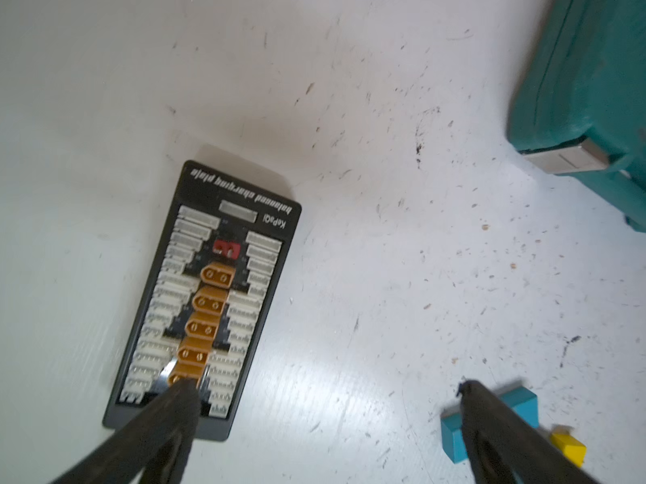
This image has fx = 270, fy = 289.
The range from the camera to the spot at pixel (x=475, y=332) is 229 millimetres.
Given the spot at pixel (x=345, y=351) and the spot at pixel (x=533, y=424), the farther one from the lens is the spot at pixel (x=533, y=424).
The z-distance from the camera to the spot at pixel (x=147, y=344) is 150 millimetres.
